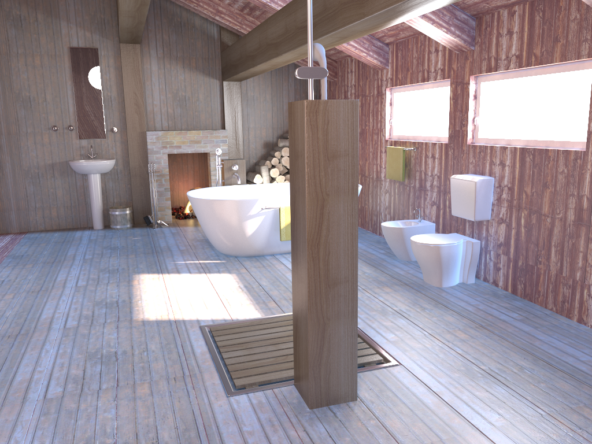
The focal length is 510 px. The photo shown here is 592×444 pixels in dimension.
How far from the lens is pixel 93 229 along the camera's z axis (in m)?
6.98

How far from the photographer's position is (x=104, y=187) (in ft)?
23.5

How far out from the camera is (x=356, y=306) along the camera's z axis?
249 cm

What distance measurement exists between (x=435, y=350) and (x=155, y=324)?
192cm

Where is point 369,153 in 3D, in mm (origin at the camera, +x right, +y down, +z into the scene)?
(919, -854, 6394)

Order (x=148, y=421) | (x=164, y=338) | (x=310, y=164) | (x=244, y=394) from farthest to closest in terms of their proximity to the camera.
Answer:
(x=164, y=338) → (x=244, y=394) → (x=148, y=421) → (x=310, y=164)

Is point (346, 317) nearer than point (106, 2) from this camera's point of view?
Yes

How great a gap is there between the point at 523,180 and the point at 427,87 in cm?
169

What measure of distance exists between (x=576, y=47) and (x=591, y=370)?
2.04 metres

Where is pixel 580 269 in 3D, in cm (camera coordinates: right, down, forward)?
(192, 32, 346)

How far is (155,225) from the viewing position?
23.4 feet

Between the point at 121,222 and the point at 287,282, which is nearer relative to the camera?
the point at 287,282

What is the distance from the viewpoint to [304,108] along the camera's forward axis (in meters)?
2.24

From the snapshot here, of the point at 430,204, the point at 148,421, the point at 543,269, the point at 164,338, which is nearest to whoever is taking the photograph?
the point at 148,421

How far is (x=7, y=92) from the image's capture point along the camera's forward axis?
21.6 feet

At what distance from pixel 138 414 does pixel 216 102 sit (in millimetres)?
5645

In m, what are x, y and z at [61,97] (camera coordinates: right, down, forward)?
(-3.11, -1.65, 6.80)

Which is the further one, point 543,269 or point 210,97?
point 210,97

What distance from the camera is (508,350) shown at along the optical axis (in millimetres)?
3115

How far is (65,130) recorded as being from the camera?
22.6 feet

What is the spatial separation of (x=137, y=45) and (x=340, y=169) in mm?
5558

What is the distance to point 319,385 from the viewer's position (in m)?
2.50

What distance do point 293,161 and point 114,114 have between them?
5354 millimetres
